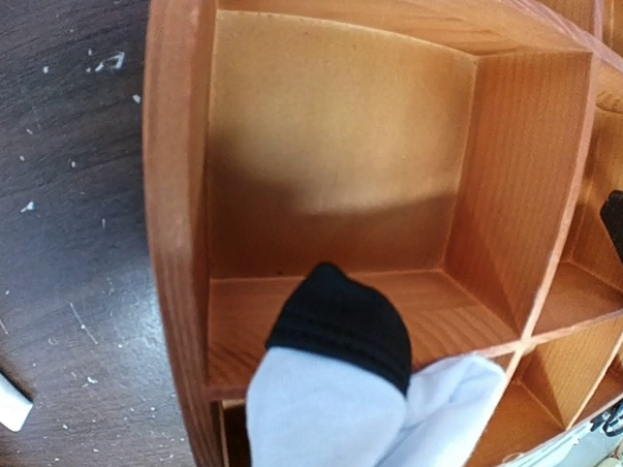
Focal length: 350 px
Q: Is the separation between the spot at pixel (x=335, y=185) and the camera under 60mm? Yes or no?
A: no
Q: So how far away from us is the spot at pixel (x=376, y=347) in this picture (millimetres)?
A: 60mm from the camera.
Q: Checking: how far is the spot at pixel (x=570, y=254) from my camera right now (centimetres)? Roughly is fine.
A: About 14cm.
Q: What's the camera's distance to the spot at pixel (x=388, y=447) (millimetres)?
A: Around 60mm.
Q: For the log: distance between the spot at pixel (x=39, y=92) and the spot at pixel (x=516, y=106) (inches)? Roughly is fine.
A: ~5in
